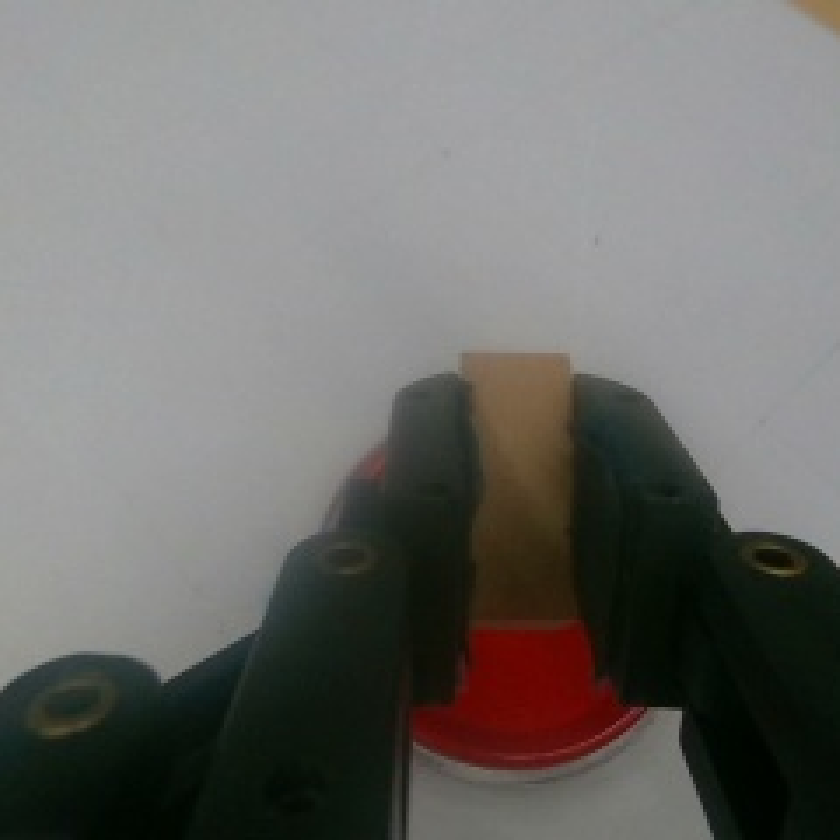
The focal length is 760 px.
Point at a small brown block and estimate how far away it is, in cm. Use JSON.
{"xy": [519, 383], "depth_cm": 10.8}
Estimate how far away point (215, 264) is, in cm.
20.4
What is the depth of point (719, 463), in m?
0.19
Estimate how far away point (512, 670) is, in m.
0.15
